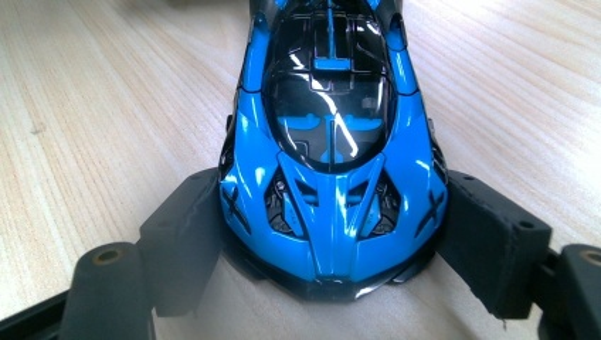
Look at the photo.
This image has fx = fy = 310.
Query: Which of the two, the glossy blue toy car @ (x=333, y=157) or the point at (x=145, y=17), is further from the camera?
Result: The point at (x=145, y=17)
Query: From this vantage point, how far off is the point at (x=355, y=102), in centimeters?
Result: ~8.2 centimeters
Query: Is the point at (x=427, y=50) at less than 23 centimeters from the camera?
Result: Yes
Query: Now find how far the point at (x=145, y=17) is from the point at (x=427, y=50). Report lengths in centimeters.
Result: ~15.0 centimeters
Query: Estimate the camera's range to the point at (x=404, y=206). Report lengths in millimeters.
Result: ~75 millimeters
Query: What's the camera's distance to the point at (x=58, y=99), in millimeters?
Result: ~137 millimeters
